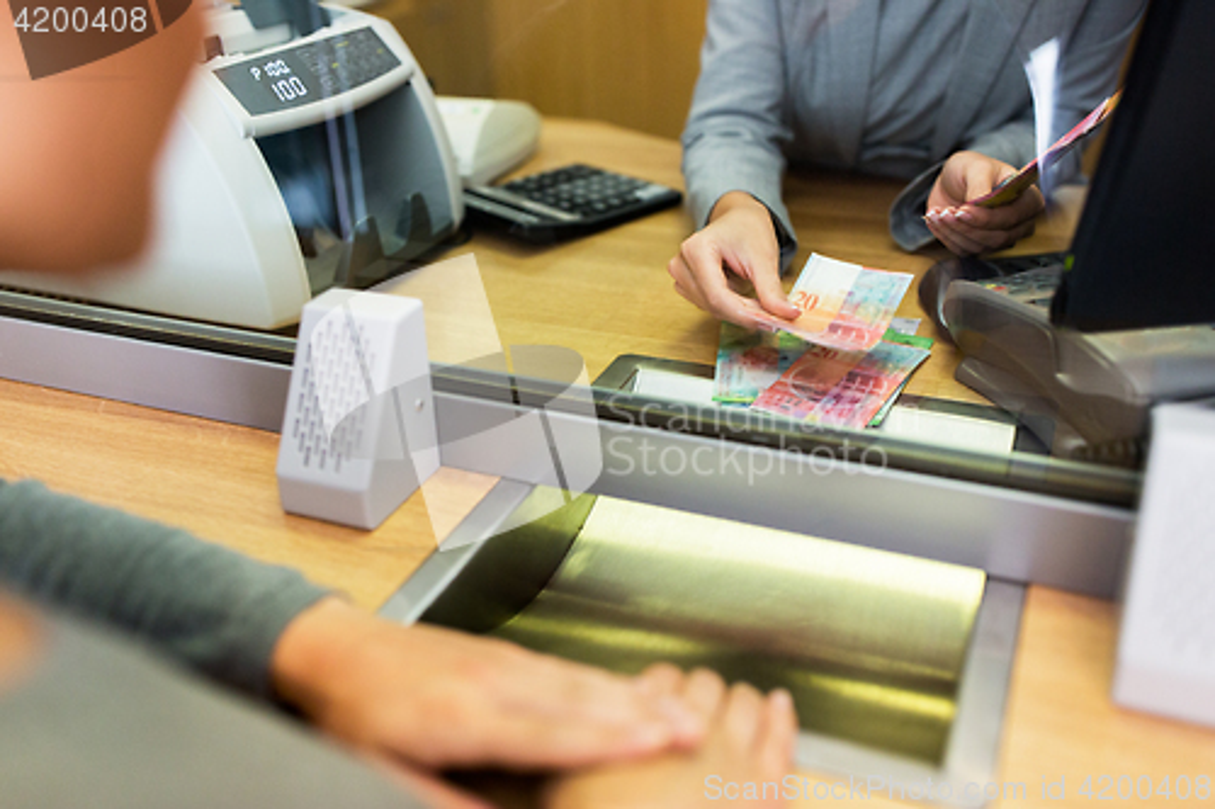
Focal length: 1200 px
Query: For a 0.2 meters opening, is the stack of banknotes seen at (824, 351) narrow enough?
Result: Yep.
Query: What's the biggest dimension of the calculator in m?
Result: 0.186 meters.
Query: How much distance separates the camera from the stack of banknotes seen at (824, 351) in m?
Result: 0.811 meters.
